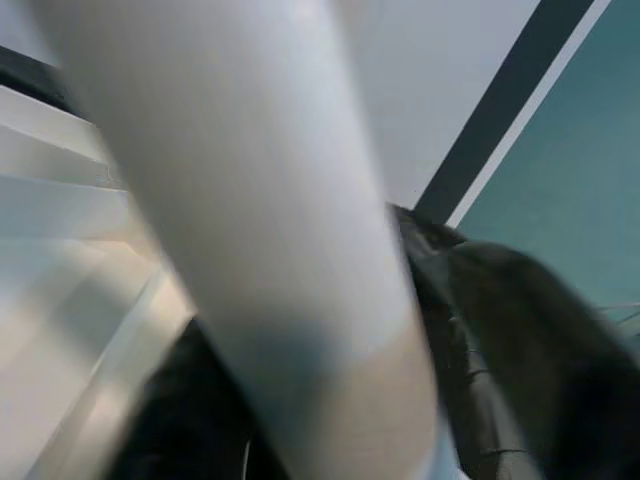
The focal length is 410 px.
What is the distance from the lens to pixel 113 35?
4.8cm

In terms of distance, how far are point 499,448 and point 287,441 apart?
1.25 inches

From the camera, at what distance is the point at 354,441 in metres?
0.06

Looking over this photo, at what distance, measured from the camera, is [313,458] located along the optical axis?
0.06 meters

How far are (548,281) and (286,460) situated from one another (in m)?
0.05

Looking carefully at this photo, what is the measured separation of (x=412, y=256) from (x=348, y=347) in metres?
0.02

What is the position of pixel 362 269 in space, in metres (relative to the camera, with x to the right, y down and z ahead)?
(0.006, 0.005, 0.057)

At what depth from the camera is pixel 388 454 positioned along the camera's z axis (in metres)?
0.07

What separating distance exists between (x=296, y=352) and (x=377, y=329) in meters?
0.01

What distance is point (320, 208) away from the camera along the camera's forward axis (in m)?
0.05

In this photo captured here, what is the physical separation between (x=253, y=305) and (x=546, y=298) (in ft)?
0.14

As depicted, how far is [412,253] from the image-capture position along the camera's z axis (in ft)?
0.23

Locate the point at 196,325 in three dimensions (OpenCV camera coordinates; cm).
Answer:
(-1.9, 1.4, 6.3)

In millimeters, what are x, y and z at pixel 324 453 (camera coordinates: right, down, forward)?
(1, 34, 63)

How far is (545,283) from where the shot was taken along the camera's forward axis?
2.41 inches

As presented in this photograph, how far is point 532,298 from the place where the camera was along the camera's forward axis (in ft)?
0.20

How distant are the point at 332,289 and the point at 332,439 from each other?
0.03 m

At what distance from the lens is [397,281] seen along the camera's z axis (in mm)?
62
